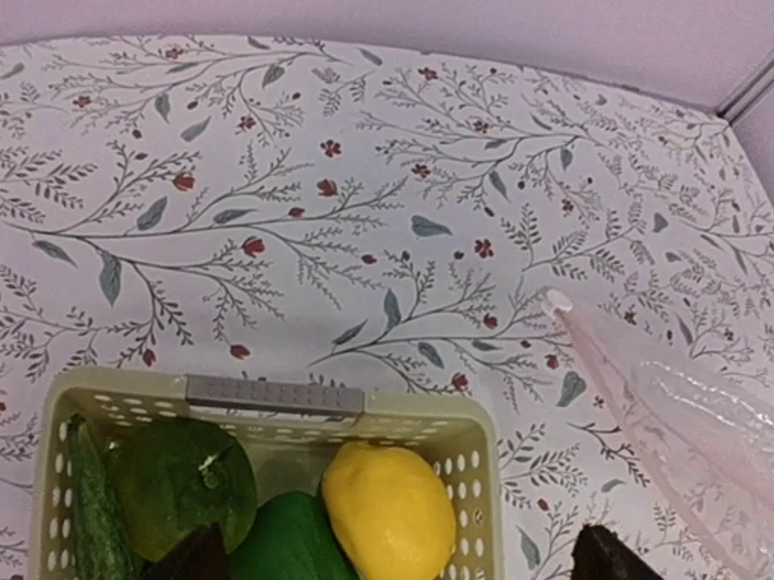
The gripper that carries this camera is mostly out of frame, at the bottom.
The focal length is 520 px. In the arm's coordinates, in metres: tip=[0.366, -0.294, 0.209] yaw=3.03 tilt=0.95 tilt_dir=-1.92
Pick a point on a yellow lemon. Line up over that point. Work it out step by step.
Yellow lemon: at (392, 512)
Spot straight below the gripper: (301, 540)
Gap right in the image ≈ 0.041 m
Gap up in the image ≈ 0.015 m
Image right, in the arm's axes = (cos(yaw), sin(yaw)) = (cos(3.03), sin(3.03)) = (-0.994, 0.111)
Image up, in the arm's axes = (-sin(yaw), cos(yaw)) = (-0.111, -0.994)
Move = gap right * image right + gap up * image up = 0.041 * (-0.994, 0.111) + 0.015 * (-0.111, -0.994) = (-0.042, -0.010) m
Target = tip + move = (0.366, -0.294) + (-0.042, -0.010) = (0.324, -0.304) m
Length of the move = sqrt((-0.042)^2 + (-0.010)^2) = 0.043 m
Already lined up (within 0.02 m)? 0.043 >= 0.02, so no
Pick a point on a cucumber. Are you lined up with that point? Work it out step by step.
Cucumber: at (108, 567)
Spot straight below the gripper: (301, 540)
Gap right in the image ≈ -0.085 m
Gap up in the image ≈ -0.020 m
Image right, in the arm's axes = (cos(yaw), sin(yaw)) = (cos(3.03), sin(3.03)) = (-0.994, 0.111)
Image up, in the arm's axes = (-sin(yaw), cos(yaw)) = (-0.111, -0.994)
Move = gap right * image right + gap up * image up = -0.085 * (-0.994, 0.111) + (-0.020) * (-0.111, -0.994) = (0.087, 0.010) m
Target = tip + move = (0.366, -0.294) + (0.087, 0.010) = (0.453, -0.284) m
Length of the move = sqrt(0.087^2 + 0.010^2) = 0.088 m
Lined up (within 0.02 m)? 0.088 >= 0.02, so no
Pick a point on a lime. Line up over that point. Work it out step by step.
Lime: at (182, 475)
Spot straight below the gripper: (301, 540)
Gap right in the image ≈ -0.057 m
Gap up in the image ≈ 0.025 m
Image right, in the arm's axes = (cos(yaw), sin(yaw)) = (cos(3.03), sin(3.03)) = (-0.994, 0.111)
Image up, in the arm's axes = (-sin(yaw), cos(yaw)) = (-0.111, -0.994)
Move = gap right * image right + gap up * image up = -0.057 * (-0.994, 0.111) + 0.025 * (-0.111, -0.994) = (0.054, -0.031) m
Target = tip + move = (0.366, -0.294) + (0.054, -0.031) = (0.420, -0.325) m
Length of the move = sqrt(0.054^2 + (-0.031)^2) = 0.062 m
Already lined up (within 0.02 m)? 0.062 >= 0.02, so no
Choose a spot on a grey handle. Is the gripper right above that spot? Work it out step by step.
Grey handle: at (223, 392)
Spot straight below the gripper: (301, 540)
Gap right in the image ≈ -0.042 m
Gap up in the image ≈ 0.062 m
Image right, in the arm's axes = (cos(yaw), sin(yaw)) = (cos(3.03), sin(3.03)) = (-0.994, 0.111)
Image up, in the arm's axes = (-sin(yaw), cos(yaw)) = (-0.111, -0.994)
Move = gap right * image right + gap up * image up = -0.042 * (-0.994, 0.111) + 0.062 * (-0.111, -0.994) = (0.035, -0.066) m
Target = tip + move = (0.366, -0.294) + (0.035, -0.066) = (0.401, -0.360) m
Length of the move = sqrt(0.035^2 + (-0.066)^2) = 0.075 m
Lined up (within 0.02 m)? 0.075 >= 0.02, so no
